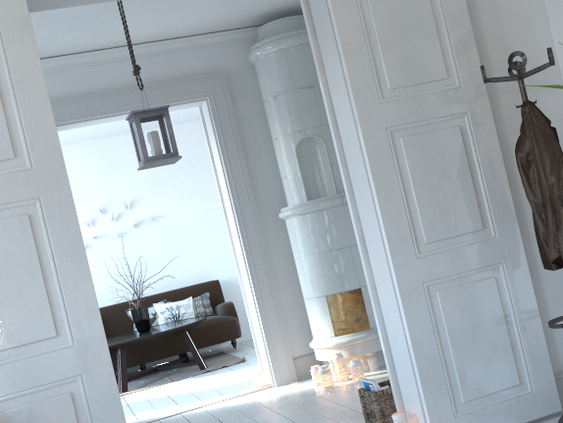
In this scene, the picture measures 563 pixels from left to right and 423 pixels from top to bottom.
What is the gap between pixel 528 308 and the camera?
13.1ft

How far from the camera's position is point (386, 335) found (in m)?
4.20

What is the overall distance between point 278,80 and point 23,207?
3.39m

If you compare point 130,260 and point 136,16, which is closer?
point 136,16

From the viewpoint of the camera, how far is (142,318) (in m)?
9.21

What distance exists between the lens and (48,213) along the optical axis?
3.51 m

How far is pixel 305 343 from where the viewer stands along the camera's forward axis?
693 cm

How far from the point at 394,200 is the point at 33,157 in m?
1.54

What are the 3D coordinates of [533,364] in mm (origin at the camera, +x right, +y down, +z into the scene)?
(1173, 714, 3981)

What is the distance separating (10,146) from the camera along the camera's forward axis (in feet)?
11.4

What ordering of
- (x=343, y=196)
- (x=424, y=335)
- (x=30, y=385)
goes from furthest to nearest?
(x=343, y=196)
(x=424, y=335)
(x=30, y=385)

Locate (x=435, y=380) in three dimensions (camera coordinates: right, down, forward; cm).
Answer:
(69, 76, 385)

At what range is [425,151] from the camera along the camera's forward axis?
3.94m

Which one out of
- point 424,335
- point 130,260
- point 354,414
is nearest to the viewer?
point 424,335

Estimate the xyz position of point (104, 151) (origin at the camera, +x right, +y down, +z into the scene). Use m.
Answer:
(-2.12, -0.72, 10.63)

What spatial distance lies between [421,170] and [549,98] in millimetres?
836

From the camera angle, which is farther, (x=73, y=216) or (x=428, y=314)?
(x=428, y=314)

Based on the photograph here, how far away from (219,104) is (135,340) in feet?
9.49

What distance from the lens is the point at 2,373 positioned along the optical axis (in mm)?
3364

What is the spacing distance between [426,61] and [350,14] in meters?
0.41

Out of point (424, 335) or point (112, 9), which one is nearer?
point (424, 335)

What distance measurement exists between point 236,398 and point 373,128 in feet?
11.2

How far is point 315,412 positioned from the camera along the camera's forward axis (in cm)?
546
